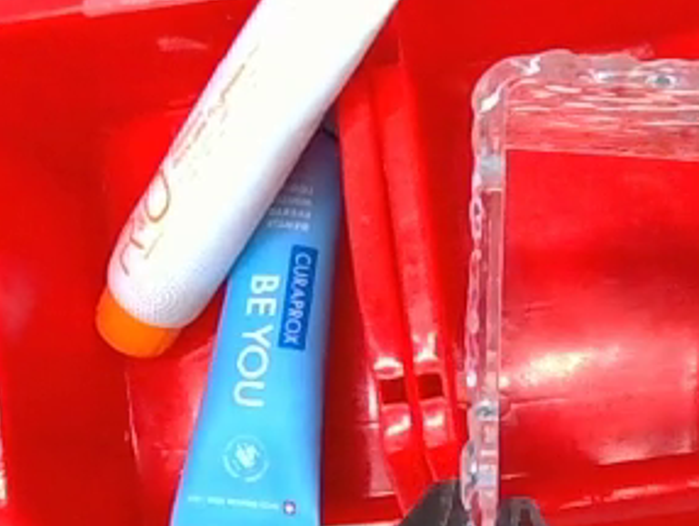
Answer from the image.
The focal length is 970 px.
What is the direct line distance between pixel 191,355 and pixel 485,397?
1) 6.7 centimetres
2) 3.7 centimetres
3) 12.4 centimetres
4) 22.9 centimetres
4

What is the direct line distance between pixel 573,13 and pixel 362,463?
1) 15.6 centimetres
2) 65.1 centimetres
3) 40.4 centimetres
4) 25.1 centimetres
1

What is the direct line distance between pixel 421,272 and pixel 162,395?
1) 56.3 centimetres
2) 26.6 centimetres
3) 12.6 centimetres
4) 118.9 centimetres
3

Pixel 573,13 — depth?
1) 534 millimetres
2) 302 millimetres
2

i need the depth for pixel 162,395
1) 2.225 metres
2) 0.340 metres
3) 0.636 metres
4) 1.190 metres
2

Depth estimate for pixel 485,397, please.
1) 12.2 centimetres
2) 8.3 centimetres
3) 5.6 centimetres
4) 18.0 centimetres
1

